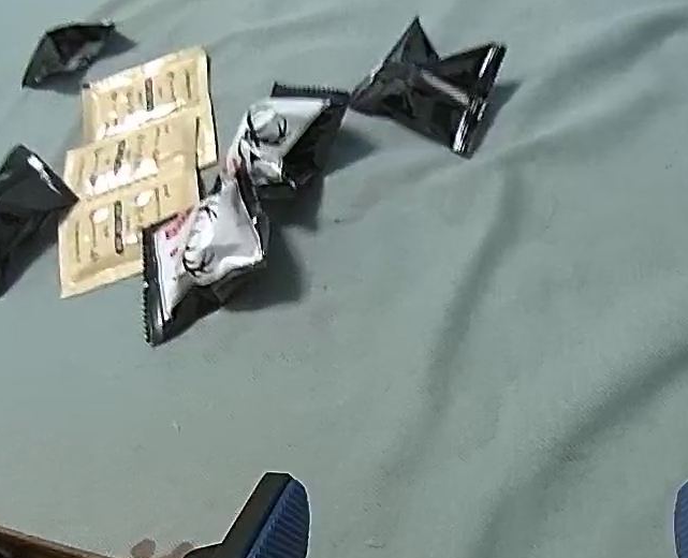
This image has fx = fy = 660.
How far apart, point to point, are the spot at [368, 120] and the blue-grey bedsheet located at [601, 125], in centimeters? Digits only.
11.2
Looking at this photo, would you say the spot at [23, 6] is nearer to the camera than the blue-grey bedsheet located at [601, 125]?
nope
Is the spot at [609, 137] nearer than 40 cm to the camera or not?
yep
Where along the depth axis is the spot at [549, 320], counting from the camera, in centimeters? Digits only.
24.2
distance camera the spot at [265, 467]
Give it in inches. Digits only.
9.2
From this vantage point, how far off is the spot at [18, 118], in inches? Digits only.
15.0
